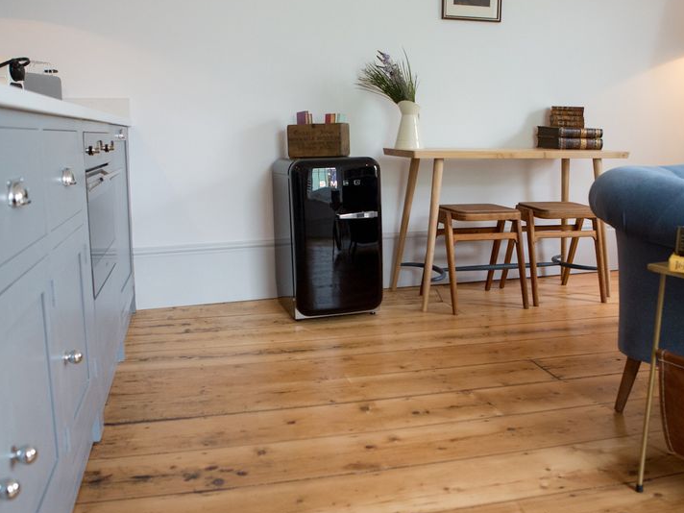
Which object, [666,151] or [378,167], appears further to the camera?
[666,151]

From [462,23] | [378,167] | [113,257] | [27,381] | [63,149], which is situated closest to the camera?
[27,381]

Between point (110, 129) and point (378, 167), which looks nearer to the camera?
point (110, 129)

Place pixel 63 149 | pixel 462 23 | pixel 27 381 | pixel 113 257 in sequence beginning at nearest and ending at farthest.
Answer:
1. pixel 27 381
2. pixel 63 149
3. pixel 113 257
4. pixel 462 23

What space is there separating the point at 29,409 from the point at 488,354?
1.84 meters

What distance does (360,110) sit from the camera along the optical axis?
11.1ft

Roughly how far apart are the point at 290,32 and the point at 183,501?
242cm

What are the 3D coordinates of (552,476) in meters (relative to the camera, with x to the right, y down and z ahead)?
(0.54, 0.56, 1.59)

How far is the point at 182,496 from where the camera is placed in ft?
5.00

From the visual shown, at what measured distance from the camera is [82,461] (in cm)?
152

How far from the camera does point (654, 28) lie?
12.5 ft

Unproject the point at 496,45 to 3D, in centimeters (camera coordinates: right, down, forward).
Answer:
(87, -118, 355)

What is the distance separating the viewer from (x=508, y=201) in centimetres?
375

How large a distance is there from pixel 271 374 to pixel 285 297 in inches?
35.5

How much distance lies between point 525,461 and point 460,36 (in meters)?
2.53

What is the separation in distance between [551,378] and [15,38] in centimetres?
272

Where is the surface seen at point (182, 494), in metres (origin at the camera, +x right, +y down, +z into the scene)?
(-0.39, 0.58, 1.53)

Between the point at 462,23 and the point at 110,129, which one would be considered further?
the point at 462,23

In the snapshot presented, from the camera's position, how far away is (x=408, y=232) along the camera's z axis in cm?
359

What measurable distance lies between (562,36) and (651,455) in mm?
2709

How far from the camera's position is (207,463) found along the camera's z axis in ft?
5.50

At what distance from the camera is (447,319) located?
3.00m

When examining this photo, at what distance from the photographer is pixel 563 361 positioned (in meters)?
2.41
